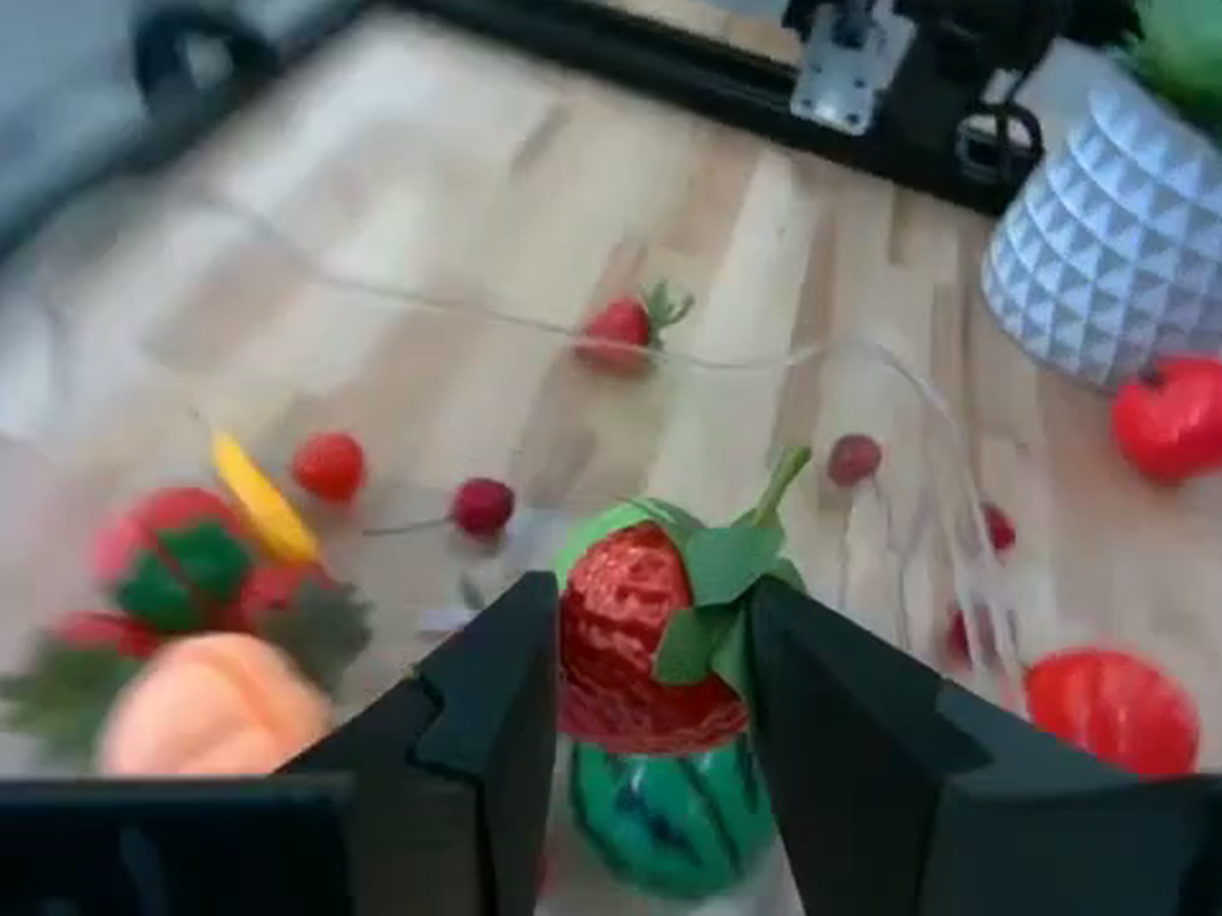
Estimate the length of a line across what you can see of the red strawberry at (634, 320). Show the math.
Physical size: about 4.7 cm
Opposite edges: (601, 368), (661, 283)
Apparent size = sqrt((661 - 601)^2 + (368 - 283)^2) = 104 px
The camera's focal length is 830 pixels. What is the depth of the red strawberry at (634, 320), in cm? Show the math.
Distance = focal length * physical size / apparent size = 830 * 4.7 / 104 = 37.5 cm
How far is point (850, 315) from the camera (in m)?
0.434
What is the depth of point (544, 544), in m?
0.311
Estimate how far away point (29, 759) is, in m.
0.234
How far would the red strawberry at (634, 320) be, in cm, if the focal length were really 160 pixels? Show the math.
Distance = focal length * physical size / apparent size = 160 * 4.7 / 104 = 7.2 cm
